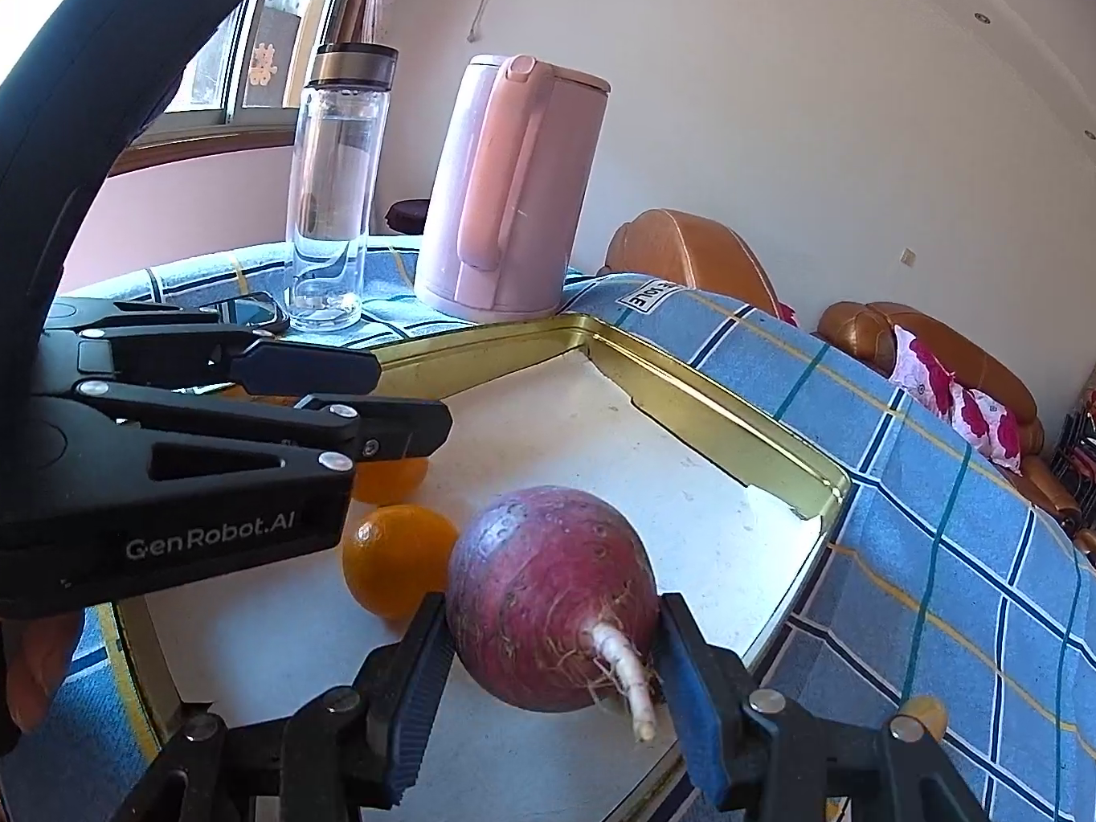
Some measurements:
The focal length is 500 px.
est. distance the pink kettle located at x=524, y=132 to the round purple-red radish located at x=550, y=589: 29.6 centimeters
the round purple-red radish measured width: 4.5 centimeters
